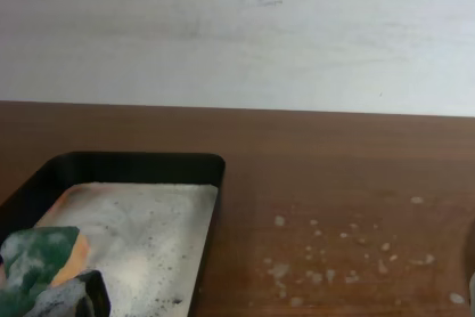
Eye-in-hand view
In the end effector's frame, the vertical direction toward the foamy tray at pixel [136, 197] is down.
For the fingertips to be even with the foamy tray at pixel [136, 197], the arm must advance 10.4 in.
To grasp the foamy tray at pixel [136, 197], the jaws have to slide left.
